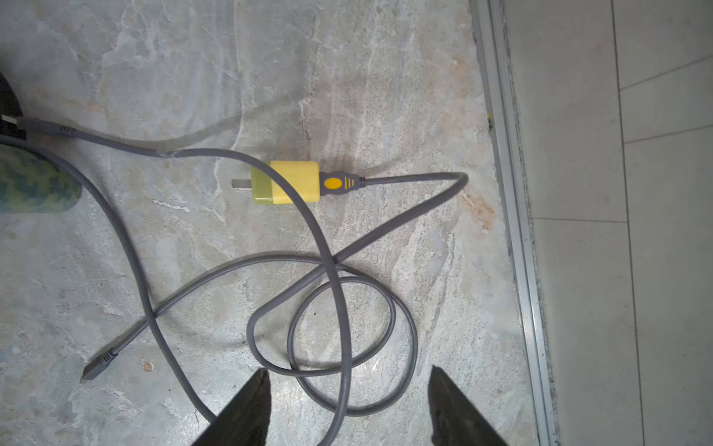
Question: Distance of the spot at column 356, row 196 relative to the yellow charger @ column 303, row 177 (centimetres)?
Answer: 6.2 cm.

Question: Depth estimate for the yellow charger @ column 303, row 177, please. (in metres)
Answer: 0.174 m.

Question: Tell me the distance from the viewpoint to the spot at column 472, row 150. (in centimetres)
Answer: 23.5 cm.

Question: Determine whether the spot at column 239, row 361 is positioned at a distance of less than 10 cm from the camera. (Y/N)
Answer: N.

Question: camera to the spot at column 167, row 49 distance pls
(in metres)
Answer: 0.189 m.

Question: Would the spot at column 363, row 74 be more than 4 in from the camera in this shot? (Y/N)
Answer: Y.

